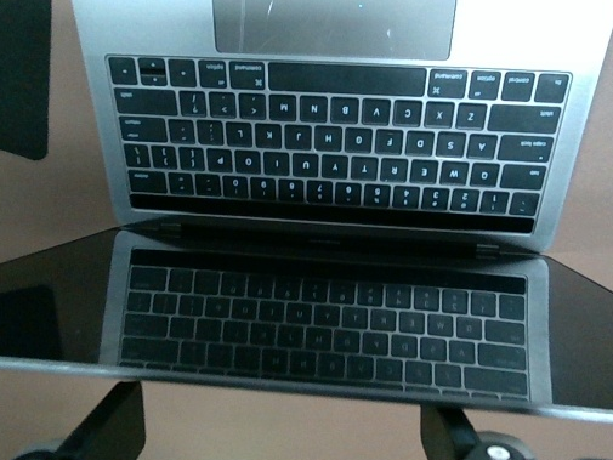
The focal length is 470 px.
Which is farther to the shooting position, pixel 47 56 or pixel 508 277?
pixel 47 56

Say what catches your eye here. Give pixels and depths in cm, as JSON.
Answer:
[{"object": "laptop", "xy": [602, 24], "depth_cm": 24.3}]

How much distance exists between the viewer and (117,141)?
31.0 cm

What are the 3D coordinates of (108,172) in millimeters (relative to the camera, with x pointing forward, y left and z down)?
(322, 135, -39)

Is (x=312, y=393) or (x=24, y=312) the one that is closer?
(x=312, y=393)

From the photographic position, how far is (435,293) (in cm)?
23.8

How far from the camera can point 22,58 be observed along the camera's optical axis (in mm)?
297

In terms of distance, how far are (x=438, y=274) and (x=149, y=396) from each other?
0.986 feet

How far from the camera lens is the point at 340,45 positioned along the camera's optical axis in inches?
10.37

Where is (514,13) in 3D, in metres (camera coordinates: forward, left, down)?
(0.245, -0.112, -0.116)

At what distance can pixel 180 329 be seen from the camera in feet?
0.601

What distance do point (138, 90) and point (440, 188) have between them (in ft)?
0.652

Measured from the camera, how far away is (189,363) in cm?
15.7

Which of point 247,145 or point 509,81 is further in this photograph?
point 247,145

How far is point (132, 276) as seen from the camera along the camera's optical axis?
24.3 centimetres

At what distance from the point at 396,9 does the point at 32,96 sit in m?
0.240

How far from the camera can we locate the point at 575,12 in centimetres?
24.1

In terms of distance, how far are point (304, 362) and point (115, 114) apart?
220mm
